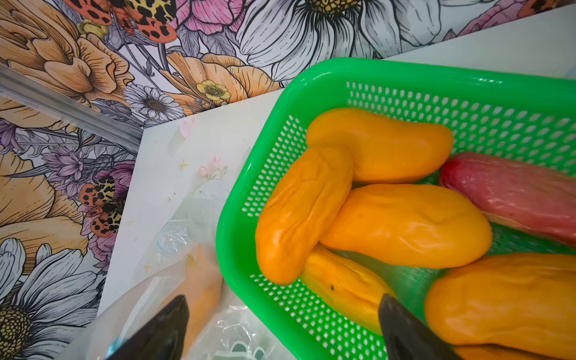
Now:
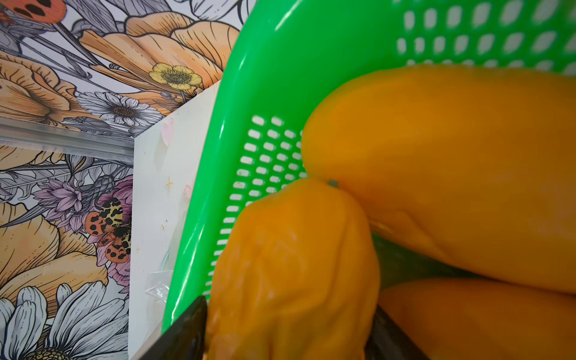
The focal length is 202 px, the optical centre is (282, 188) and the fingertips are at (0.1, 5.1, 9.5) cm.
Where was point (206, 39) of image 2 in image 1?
[246, 75]
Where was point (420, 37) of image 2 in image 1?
[355, 100]
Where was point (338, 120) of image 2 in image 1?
[327, 121]
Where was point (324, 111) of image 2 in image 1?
[319, 119]
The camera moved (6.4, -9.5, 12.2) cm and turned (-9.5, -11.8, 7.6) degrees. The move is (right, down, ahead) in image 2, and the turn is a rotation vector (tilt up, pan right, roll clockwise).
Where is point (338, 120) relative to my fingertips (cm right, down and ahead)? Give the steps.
In image 1: (327, 121)
Lens distortion: small, but non-square pixels can throw off triangulation
Depth by eye ≈ 9.6 cm
Right of the camera ≈ 2.7 cm
Down from the camera ≈ -3.0 cm
Offset = (right, down, depth) - fingertips = (2.7, -3.0, 9.6) - (0.1, 5.1, 9.5) = (2.6, -8.1, 0.1) cm
Would the fingertips close on that exact spot? no
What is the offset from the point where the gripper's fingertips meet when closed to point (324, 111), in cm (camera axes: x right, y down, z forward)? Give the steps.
In image 1: (319, 119)
Lens distortion: small, but non-square pixels can throw off triangulation
Depth by eye ≈ 10.5 cm
Right of the camera ≈ 2.2 cm
Down from the camera ≈ -3.7 cm
Offset = (right, down, depth) - fingertips = (2.2, -3.7, 10.5) - (0.1, 5.1, 9.5) = (2.1, -8.8, 1.0) cm
Would the fingertips close on that exact spot? no
